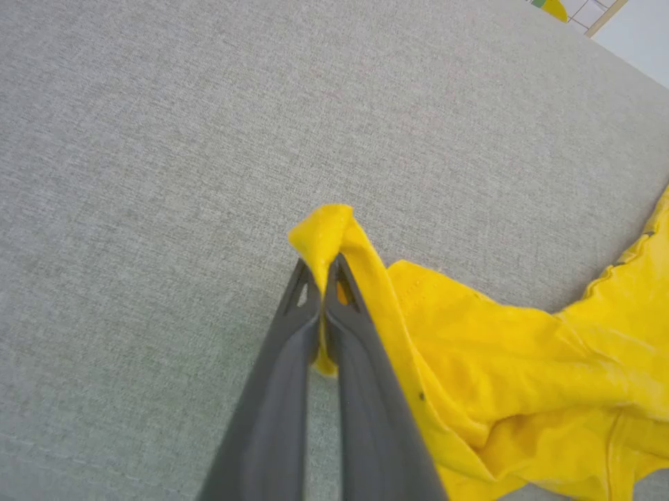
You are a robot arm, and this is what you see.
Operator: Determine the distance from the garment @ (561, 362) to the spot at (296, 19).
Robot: 22.4 centimeters
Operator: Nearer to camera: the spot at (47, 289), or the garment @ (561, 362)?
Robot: The spot at (47, 289)
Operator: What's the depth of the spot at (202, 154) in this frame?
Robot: 14.9 centimeters
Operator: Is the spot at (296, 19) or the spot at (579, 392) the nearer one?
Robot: The spot at (579, 392)
